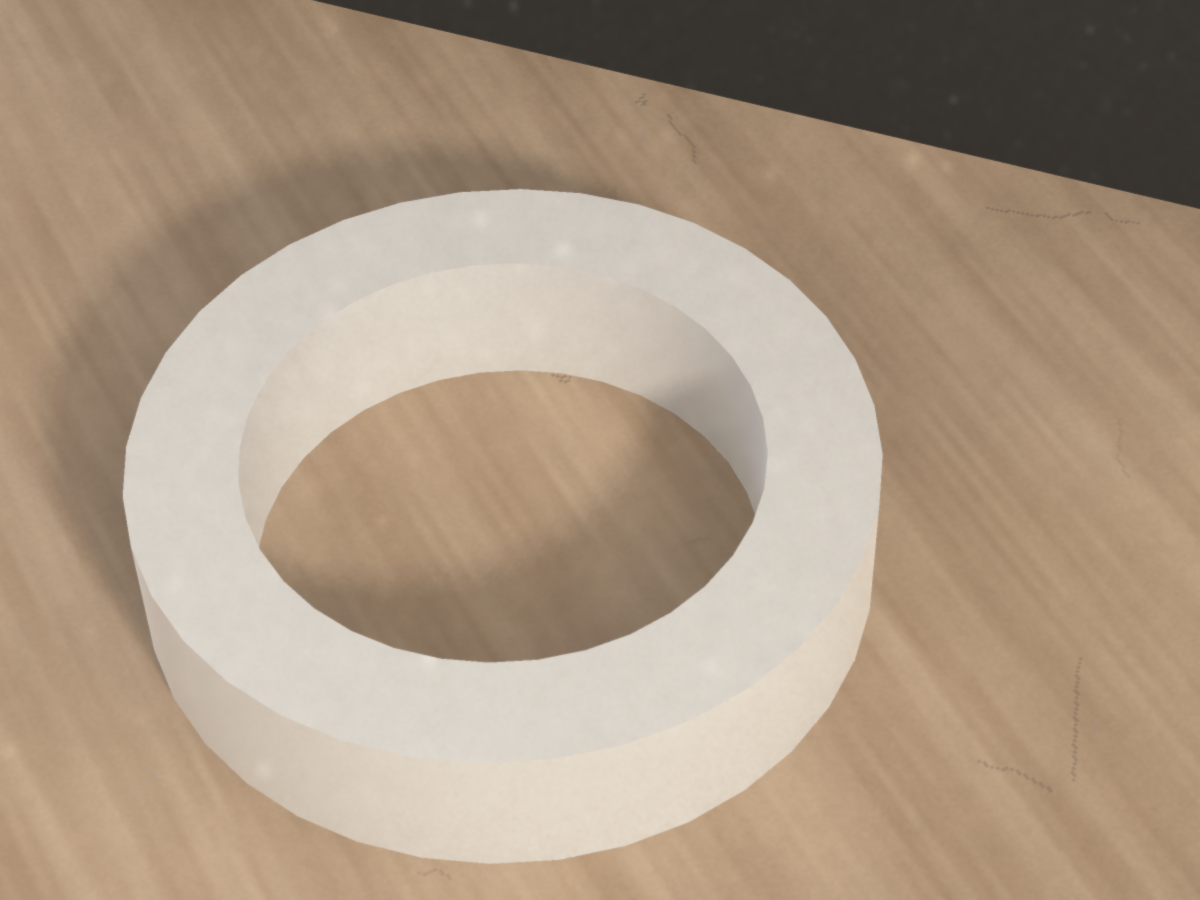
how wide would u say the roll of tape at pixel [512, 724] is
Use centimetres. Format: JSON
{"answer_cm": 10.6}
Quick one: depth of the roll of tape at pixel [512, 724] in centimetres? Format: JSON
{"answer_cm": 36.7}
